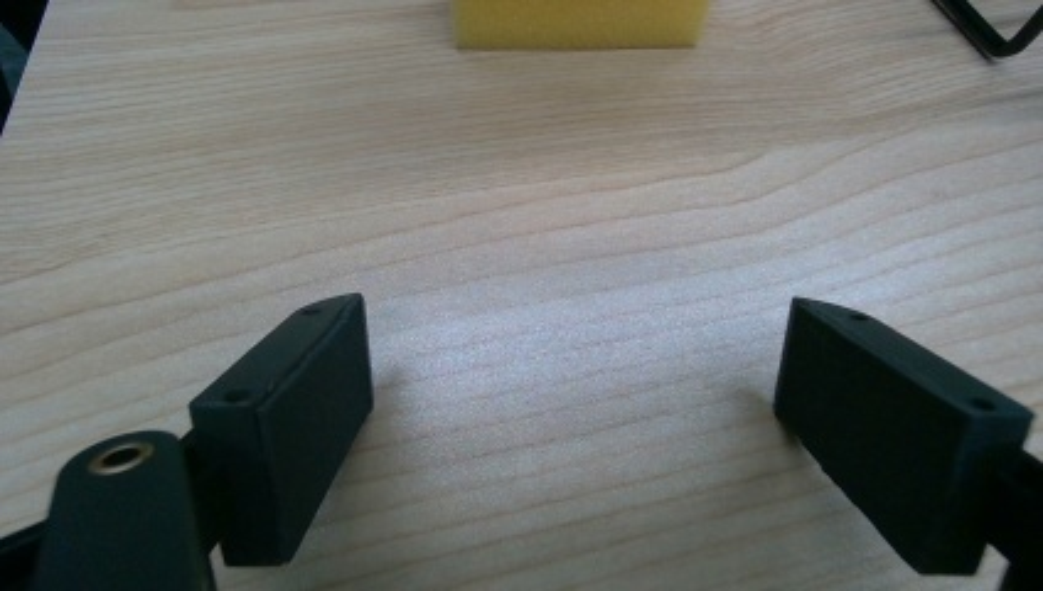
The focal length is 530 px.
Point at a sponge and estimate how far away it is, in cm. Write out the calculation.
Position in the image: (579, 23)
Edge pixels: (453, 25), (702, 25)
Size in pixels = 702 - 453 = 249 px
True size ≈ 6.9 cm
Distance = focal length * true size / size in pixels = 530 * 6.9 / 249 = 14.7 cm
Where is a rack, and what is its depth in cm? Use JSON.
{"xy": [992, 30], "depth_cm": 14.9}
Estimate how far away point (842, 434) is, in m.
0.077
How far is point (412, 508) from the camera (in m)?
0.095
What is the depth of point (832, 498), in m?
0.096
